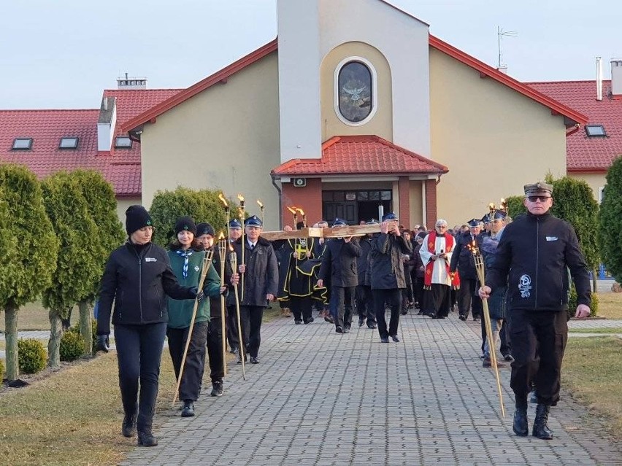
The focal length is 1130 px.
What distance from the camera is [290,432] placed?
9359 millimetres

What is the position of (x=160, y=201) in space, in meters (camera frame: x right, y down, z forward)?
(-3.20, -0.67, 23.88)

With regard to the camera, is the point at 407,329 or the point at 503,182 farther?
the point at 503,182

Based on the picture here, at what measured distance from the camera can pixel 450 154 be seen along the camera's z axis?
3459 cm

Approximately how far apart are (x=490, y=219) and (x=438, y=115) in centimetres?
2024

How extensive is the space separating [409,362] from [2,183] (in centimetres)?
563

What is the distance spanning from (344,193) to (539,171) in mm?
6047

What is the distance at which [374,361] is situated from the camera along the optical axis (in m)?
14.9

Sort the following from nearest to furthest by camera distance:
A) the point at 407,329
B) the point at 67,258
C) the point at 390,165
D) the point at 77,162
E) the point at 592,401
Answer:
the point at 592,401 → the point at 67,258 → the point at 407,329 → the point at 390,165 → the point at 77,162

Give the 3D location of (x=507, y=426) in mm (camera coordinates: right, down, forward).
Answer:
(1662, 1646, 9539)

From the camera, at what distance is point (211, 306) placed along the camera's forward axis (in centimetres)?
1252

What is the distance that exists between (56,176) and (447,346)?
6.34 metres

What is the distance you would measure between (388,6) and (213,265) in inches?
907

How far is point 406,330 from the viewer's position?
20.2m

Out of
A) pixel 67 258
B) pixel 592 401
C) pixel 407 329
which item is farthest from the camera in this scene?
pixel 407 329

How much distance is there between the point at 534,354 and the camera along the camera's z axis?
357 inches

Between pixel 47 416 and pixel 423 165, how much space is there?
2269cm

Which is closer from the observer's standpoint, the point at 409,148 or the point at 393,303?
the point at 393,303

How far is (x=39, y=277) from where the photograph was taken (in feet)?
46.3

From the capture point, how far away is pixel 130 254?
945 cm

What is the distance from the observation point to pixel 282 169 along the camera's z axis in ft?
105

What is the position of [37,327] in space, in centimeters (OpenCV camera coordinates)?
(-566, 196, 2330)

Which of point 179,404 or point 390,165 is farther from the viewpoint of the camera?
point 390,165
